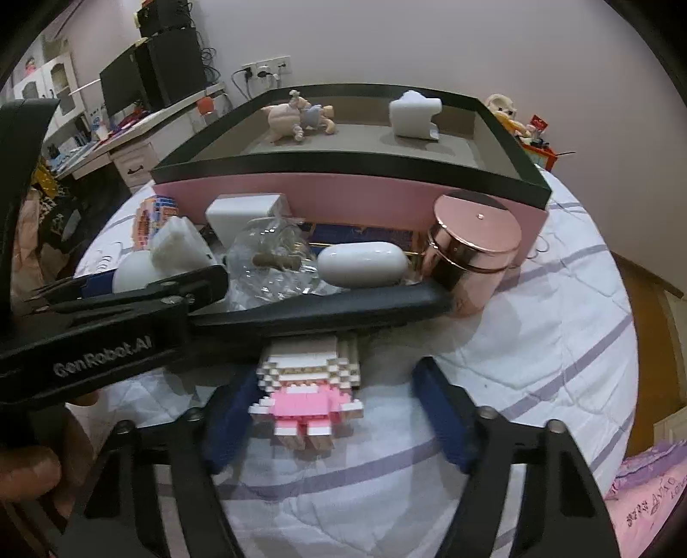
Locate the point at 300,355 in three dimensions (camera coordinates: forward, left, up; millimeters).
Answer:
(102, 15, -24)

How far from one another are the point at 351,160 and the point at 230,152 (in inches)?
7.64

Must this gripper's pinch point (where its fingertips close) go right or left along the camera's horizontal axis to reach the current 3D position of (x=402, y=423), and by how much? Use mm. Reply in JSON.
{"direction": "right", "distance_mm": 26}

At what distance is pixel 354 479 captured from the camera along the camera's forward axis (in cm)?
8.7

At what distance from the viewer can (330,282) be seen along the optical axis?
0.121 m

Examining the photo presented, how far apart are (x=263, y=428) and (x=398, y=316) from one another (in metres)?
0.075

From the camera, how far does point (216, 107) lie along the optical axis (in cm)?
91.6

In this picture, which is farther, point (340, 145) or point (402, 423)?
point (340, 145)

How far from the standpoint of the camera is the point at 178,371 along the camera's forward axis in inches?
4.71

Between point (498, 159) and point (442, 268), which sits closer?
point (442, 268)

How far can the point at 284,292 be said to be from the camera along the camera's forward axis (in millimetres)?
135

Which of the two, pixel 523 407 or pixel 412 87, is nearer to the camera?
pixel 523 407

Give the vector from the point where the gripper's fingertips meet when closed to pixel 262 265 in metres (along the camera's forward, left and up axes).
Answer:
(0.009, 0.042, 0.052)

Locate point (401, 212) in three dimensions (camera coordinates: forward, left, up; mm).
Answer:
(141, -35, 46)

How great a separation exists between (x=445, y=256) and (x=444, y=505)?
10.7 centimetres

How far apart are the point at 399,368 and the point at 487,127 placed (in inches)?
9.92

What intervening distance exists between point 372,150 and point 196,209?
175 millimetres

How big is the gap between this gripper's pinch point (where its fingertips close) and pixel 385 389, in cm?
2.8

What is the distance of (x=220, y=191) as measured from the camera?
0.157 metres

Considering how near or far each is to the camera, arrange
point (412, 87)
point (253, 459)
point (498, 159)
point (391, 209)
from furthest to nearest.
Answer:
1. point (412, 87)
2. point (498, 159)
3. point (391, 209)
4. point (253, 459)

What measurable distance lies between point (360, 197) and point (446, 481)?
14.7 cm

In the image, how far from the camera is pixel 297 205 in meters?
0.155

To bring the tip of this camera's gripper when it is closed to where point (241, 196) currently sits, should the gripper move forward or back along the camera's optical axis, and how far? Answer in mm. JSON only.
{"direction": "forward", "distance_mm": 19}

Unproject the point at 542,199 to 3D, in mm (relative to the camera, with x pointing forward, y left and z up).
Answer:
(105, -111, 52)

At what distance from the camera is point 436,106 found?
0.203m

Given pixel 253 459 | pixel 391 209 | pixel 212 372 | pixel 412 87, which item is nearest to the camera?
pixel 253 459

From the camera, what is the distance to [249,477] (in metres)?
0.089
